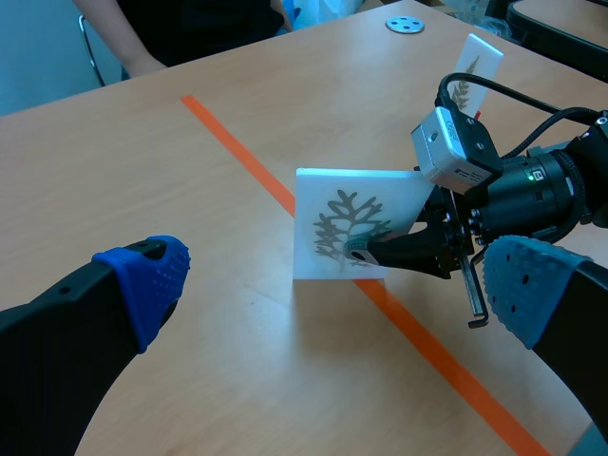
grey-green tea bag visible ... No
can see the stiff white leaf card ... Yes
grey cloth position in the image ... Not visible
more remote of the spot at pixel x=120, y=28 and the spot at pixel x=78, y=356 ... spot at pixel x=120, y=28
